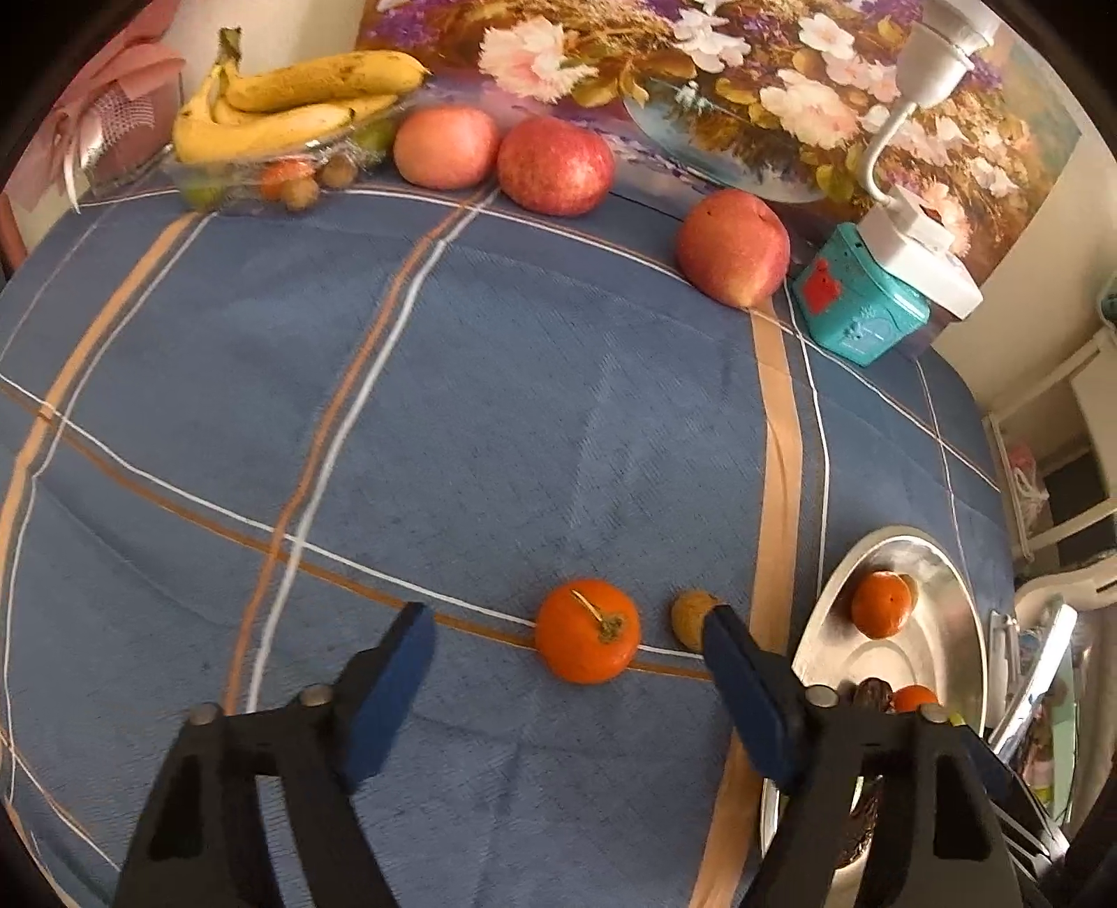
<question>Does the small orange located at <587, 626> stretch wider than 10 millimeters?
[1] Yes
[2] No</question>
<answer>1</answer>
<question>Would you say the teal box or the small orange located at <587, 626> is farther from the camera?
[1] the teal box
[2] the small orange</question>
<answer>1</answer>
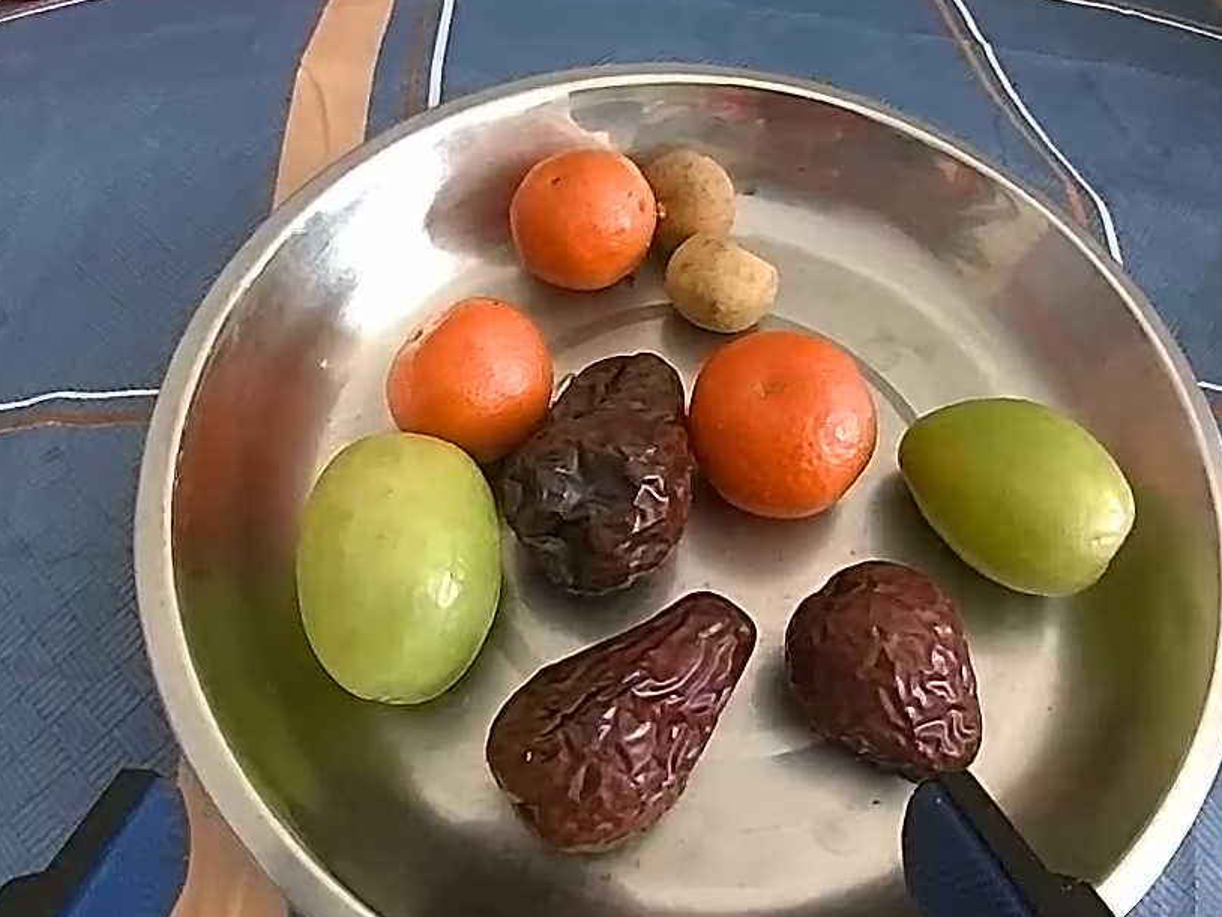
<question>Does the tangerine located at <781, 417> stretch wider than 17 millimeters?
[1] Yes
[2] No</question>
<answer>1</answer>
